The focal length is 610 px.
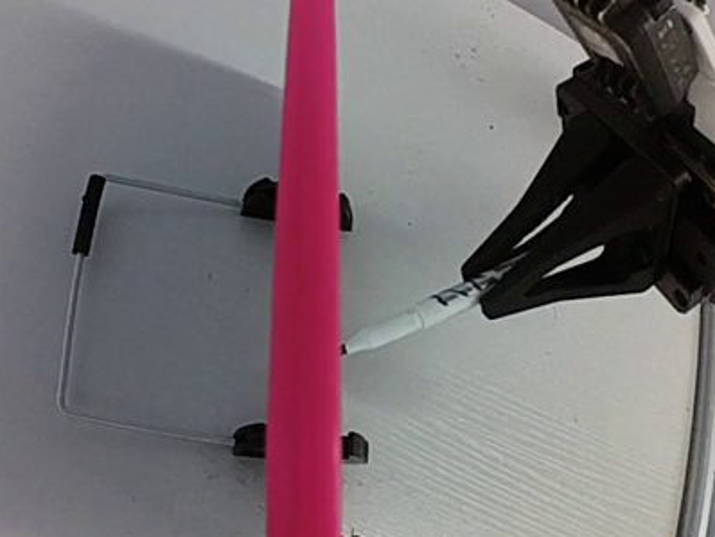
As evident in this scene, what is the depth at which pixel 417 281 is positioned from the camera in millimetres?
415

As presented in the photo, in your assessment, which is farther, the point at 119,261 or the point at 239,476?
the point at 119,261

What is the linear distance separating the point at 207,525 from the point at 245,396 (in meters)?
0.077

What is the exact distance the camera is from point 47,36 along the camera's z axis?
42.2 cm

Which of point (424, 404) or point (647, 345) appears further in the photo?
point (647, 345)

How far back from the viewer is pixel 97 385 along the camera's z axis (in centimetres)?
31.4

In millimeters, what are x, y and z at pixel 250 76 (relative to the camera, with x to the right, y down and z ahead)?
(-84, -152, 461)

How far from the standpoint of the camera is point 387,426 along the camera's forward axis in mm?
358

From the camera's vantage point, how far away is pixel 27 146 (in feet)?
1.215

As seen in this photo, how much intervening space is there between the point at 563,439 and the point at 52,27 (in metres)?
0.498

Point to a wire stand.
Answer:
(85,220)

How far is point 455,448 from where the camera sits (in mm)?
363

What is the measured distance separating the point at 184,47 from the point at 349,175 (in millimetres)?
174

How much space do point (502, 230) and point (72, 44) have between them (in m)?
0.382

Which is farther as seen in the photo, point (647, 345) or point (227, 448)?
point (647, 345)

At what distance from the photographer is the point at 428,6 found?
58.6 centimetres

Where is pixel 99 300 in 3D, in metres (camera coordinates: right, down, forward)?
(-0.151, 0.020, 0.338)

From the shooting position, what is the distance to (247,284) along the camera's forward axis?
1.225ft
